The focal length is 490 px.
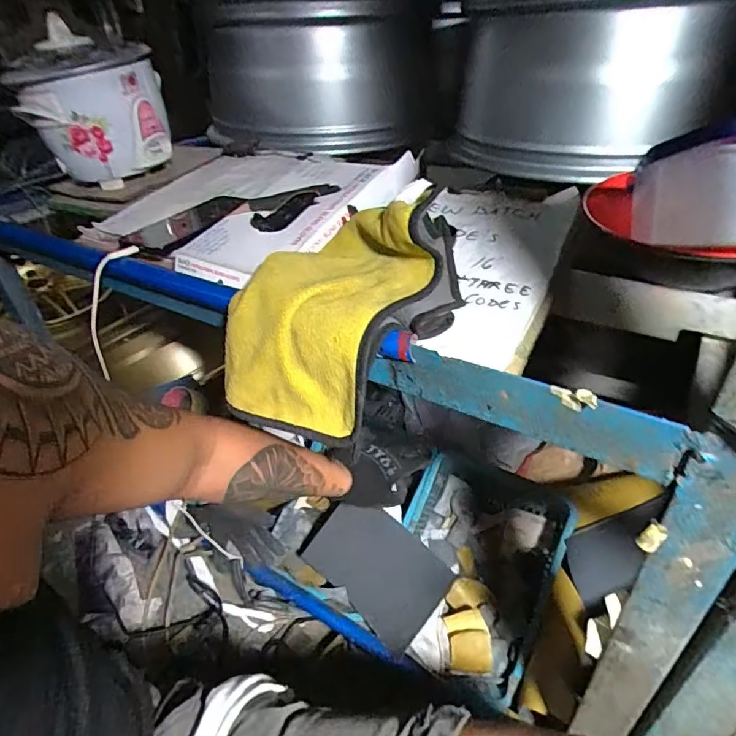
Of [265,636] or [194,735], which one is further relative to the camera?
[265,636]

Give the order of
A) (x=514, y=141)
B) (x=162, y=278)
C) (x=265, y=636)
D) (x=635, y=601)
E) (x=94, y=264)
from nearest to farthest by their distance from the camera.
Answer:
(x=635, y=601) → (x=162, y=278) → (x=94, y=264) → (x=514, y=141) → (x=265, y=636)

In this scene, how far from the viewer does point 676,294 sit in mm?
410

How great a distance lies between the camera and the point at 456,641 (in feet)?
2.31

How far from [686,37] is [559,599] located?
745 mm

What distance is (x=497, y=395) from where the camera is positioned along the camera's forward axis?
0.33m

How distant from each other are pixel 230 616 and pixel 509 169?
2.936 feet

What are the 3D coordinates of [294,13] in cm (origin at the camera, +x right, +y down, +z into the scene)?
(-11.4, -54.9, 75.3)

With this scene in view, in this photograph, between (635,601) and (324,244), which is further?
(324,244)

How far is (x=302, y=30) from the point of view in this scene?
31.71 inches

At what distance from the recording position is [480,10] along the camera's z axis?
649 mm

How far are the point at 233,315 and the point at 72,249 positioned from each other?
27.0 centimetres

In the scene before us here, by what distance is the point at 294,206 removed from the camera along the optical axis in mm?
546

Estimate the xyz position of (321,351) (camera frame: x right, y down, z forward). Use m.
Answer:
(-0.036, -0.013, 0.377)

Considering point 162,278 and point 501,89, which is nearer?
point 162,278

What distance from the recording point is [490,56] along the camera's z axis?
2.177ft

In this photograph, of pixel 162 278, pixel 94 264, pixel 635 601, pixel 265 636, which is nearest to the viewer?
pixel 635 601

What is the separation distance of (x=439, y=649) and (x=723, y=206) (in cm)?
65.3

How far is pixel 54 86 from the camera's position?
0.67 metres

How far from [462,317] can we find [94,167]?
629 mm

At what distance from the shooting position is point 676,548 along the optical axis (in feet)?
1.05

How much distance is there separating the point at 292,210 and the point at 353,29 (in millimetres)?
475

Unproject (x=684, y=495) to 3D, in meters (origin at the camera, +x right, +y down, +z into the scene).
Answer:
(0.191, 0.077, 0.294)
